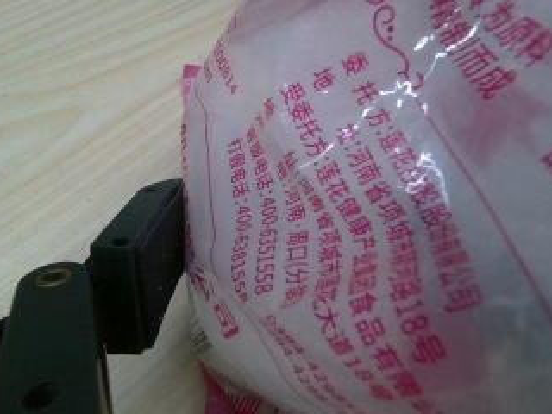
[request] Is the distance from the camera to pixel (140, 326) greater than the distance to pixel (131, 152)?
[reply] No
[request] Where along the depth axis is pixel (199, 285), counting from the camera?
[reply] About 0.08 meters.
[request] Which is farther away in this picture, pixel (382, 123) or pixel (156, 68)?
[reply] Pixel (156, 68) is the farther one.
